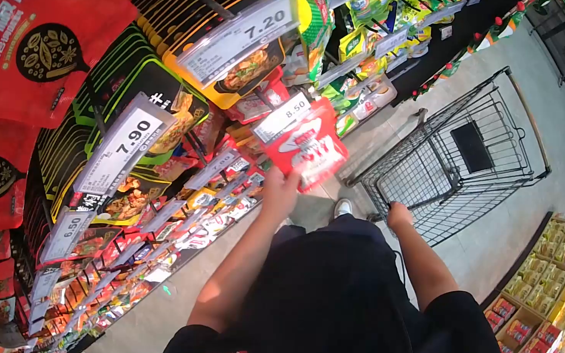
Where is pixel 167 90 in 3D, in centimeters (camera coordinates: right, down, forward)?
(-12.7, -9.9, 22.8)

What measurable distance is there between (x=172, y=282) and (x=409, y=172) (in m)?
1.67

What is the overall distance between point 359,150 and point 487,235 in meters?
1.18

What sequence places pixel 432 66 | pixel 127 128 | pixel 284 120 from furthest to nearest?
pixel 432 66 > pixel 284 120 > pixel 127 128

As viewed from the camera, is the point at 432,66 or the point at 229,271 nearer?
the point at 229,271

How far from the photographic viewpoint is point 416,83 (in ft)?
3.49

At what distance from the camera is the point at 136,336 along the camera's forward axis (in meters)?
1.66

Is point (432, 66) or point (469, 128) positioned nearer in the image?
point (469, 128)

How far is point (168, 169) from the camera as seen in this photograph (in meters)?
0.50

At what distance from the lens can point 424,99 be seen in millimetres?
1359

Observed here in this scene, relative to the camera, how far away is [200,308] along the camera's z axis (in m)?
0.37

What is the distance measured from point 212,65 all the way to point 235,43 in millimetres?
24

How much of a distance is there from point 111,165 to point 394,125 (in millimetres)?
1595

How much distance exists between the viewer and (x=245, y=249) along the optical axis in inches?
16.26

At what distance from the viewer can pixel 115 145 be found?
147mm

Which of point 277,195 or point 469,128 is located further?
point 469,128

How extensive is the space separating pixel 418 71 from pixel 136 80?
1230mm

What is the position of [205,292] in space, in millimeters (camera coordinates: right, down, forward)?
(-145, 213, 384)

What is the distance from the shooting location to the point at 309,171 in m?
0.47

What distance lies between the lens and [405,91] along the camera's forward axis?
1180mm

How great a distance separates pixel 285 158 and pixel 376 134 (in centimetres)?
117.1

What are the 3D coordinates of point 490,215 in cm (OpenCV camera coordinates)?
(147.6, 22.6, 116.5)

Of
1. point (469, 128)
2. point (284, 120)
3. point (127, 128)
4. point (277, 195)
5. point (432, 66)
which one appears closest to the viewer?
point (127, 128)
